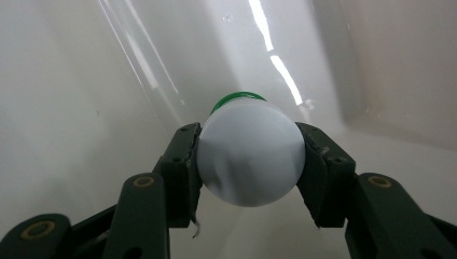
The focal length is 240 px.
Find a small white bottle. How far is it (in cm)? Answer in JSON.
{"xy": [250, 160], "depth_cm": 8.7}
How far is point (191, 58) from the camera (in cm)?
16.3
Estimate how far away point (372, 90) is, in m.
0.166
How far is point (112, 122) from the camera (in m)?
0.159
